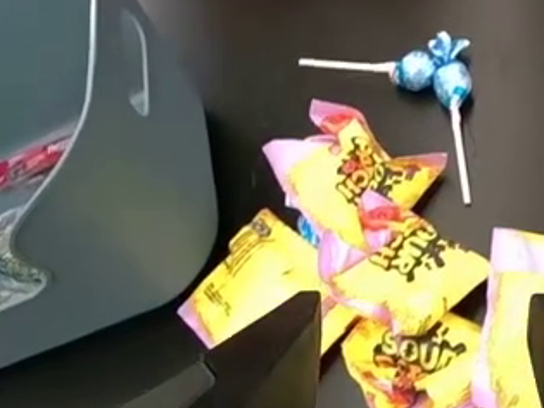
Operator: What's the distance from my viewpoint to the spot at (x=309, y=132)? Tell me briefly.
Robot: Looks like 32.4 cm.
Operator: Find the real distance, not the image one, between the spot at (x=309, y=132) and the spot at (x=465, y=16). Answer in a sentence.
Robot: That's roughly 11.2 cm.
Operator: Looking at this photo, what's the depth of the spot at (x=175, y=114)? Tell me briefly.
Robot: About 29.9 cm from the camera.
Operator: Work out which of the spot at (x=202, y=220) and the spot at (x=82, y=210) is closer to the camera. Tell me briefly.
Robot: Closer: the spot at (x=82, y=210)
Operator: Checking: how far is the spot at (x=465, y=16) from my camera right now? Tell me briefly.
Robot: Roughly 31.2 cm.
